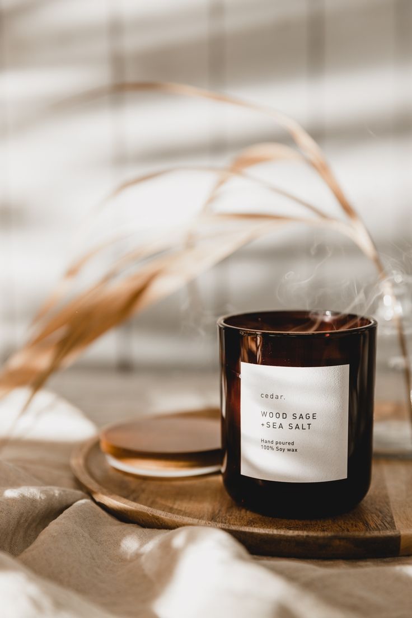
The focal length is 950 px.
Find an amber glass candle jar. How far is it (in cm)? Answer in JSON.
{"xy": [297, 411], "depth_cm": 47.3}
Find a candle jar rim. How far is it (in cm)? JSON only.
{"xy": [299, 318], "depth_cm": 54.5}
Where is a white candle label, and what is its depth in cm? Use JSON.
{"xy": [293, 423], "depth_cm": 47.3}
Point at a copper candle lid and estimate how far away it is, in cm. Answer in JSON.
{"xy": [165, 444], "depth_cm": 55.6}
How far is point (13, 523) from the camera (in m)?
0.48
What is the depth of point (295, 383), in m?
0.47
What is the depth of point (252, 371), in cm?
48.1
